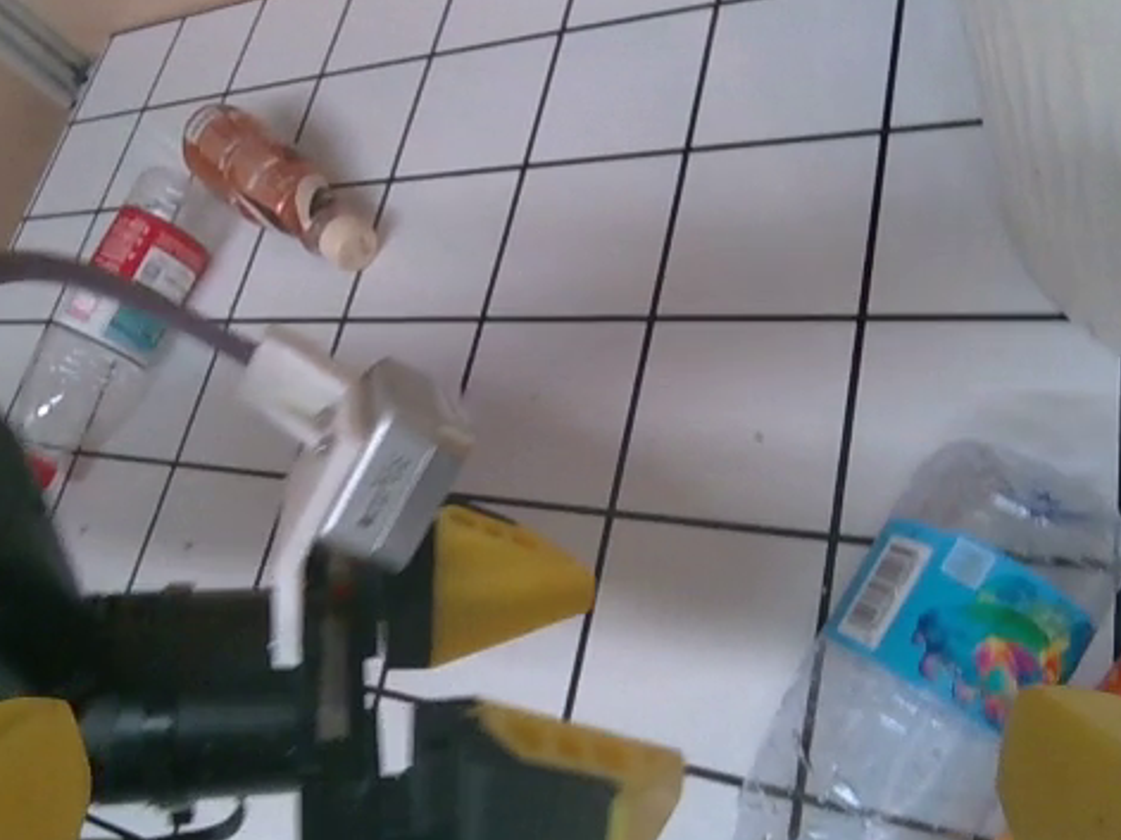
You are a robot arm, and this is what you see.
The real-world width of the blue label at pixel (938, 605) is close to 1.8 in.
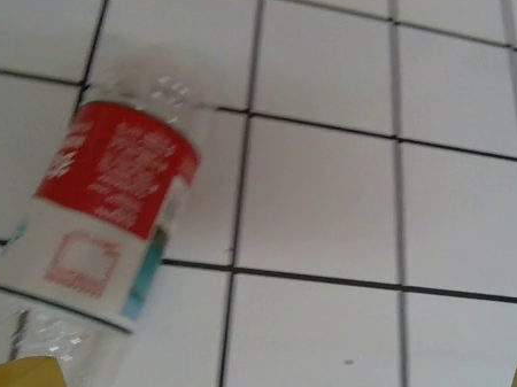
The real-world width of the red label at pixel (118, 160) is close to 2.0 in.
